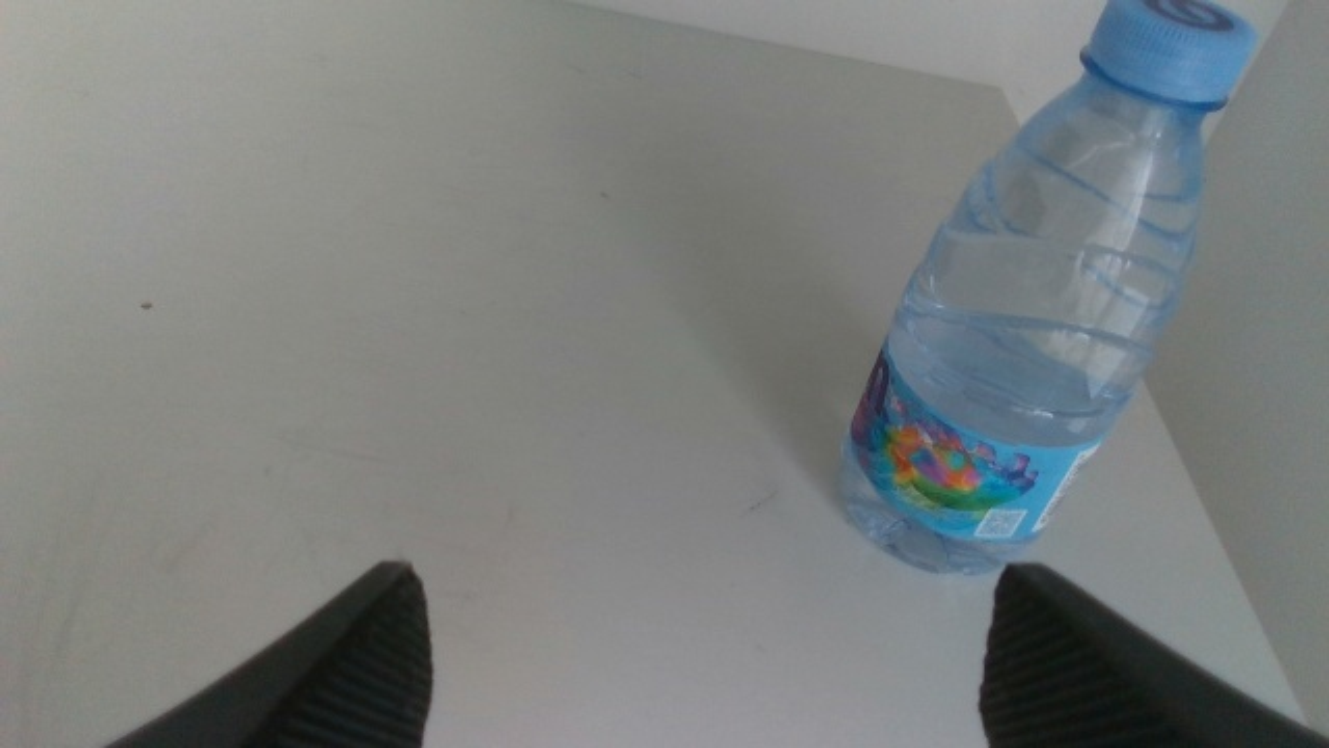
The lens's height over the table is 22.1 centimeters.
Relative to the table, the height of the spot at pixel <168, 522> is 0.0 centimeters.
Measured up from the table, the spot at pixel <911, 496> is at 3.3 centimeters.
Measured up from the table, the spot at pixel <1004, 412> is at 7.2 centimeters.
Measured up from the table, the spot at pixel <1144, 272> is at 11.5 centimeters.
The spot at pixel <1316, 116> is 5.5 centimeters above the table.
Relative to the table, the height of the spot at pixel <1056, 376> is 8.6 centimeters.
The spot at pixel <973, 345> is 8.4 centimeters above the table.
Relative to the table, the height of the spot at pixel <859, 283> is 0.0 centimeters.
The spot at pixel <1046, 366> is 8.8 centimeters above the table.
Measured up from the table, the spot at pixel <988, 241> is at 10.7 centimeters.
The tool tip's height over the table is 12.2 centimeters.
